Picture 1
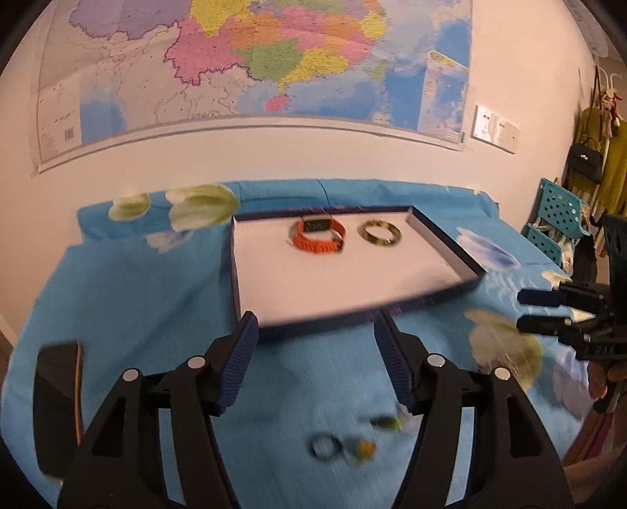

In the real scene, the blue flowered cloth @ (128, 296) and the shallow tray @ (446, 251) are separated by 16.7 inches, point to point.
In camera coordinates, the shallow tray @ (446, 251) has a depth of 12.8 inches.
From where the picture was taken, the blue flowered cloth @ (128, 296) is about 8.1 inches away.
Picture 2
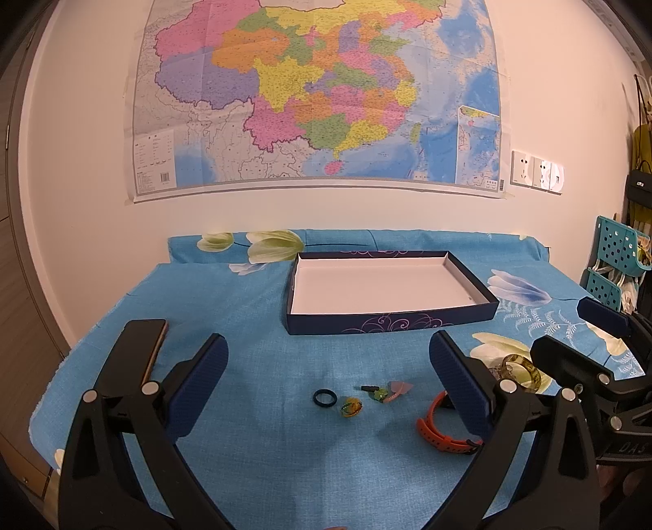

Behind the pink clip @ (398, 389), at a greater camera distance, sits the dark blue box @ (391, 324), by 3.2 inches.
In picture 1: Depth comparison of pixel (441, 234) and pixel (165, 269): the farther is pixel (441, 234).
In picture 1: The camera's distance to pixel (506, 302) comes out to 9.9 inches.
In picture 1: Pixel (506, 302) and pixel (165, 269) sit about 17.7 inches from each other.
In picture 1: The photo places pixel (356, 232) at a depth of 14.0 inches.
